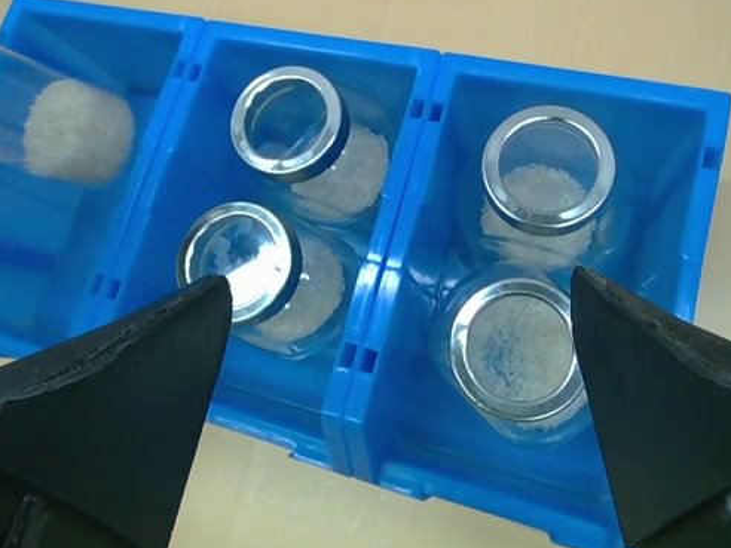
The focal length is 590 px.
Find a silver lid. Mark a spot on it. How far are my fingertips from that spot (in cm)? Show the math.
Where the fingertips would meet: at (398, 286), depth ≈ 14.9 cm
Silver lid: at (302, 165), depth ≈ 32.4 cm
Forward = object depth − fingertip depth = 32.4 − 14.9 = 17.5 cm
Right of the fingertips ≈ -5.9 cm
Down from the fingertips ≈ -4.4 cm
Straight-line distance = √(forward² + right² + down²) = √(17.5² + (-5.9)² + (-4.4)²) = 19.0 cm
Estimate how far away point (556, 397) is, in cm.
27.0
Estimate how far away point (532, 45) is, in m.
0.438
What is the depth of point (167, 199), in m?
0.341
